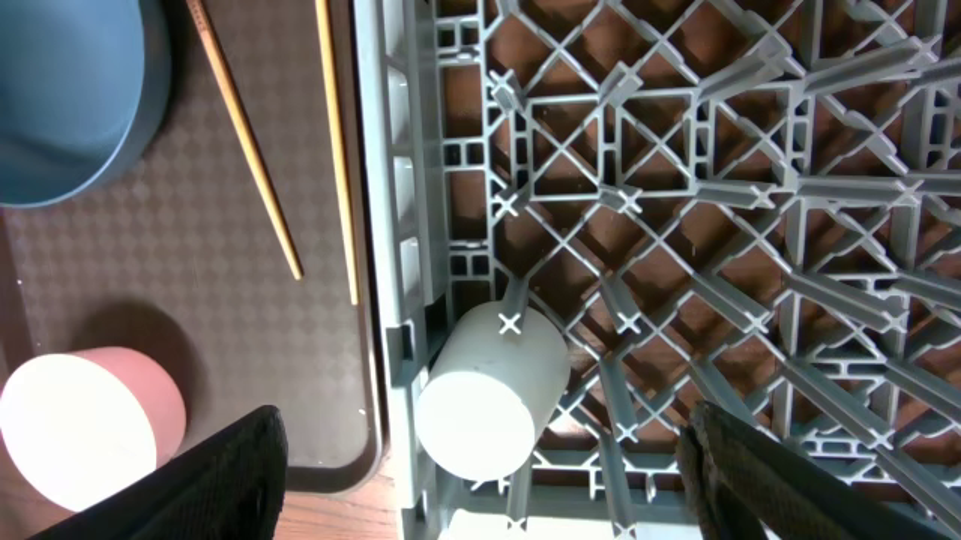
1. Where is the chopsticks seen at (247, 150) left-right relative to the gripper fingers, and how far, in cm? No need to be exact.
left 15 centimeters
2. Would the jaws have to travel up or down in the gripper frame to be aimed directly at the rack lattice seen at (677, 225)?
down
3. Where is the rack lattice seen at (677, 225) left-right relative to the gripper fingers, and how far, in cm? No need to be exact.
right 12 centimeters
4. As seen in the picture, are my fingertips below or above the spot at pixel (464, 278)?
below
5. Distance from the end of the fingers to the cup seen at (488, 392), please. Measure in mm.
134 millimeters
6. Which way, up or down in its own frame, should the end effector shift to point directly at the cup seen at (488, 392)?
down
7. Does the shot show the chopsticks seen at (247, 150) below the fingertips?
no
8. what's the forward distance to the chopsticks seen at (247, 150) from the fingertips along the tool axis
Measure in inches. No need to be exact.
10 inches
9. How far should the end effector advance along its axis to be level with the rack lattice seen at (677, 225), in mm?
203 millimeters
